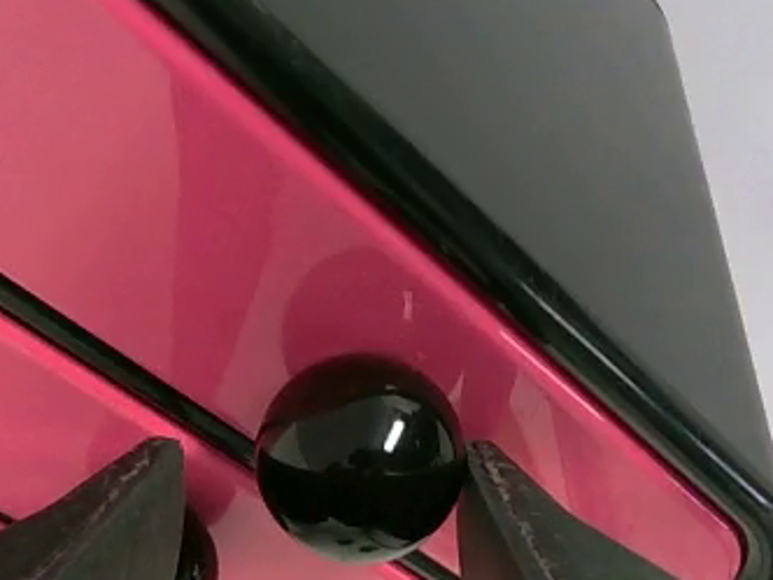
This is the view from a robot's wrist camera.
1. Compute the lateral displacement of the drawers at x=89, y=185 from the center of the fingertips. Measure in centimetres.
2.8 to the left
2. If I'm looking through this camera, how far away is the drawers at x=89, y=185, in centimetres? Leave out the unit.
11.8
